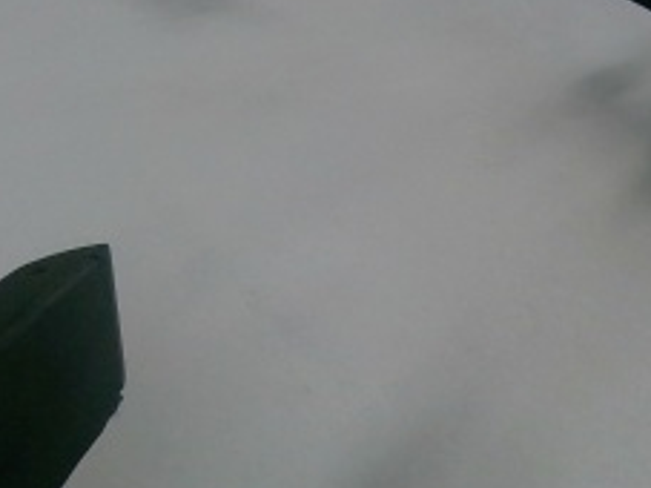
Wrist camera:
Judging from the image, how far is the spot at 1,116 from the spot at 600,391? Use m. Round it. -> 0.24 metres
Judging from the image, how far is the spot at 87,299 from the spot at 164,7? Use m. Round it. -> 0.28 metres
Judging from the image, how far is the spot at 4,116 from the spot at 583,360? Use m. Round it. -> 0.24 metres
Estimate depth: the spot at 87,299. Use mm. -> 80 millimetres
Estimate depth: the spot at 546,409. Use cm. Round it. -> 21 centimetres
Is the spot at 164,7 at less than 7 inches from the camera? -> no
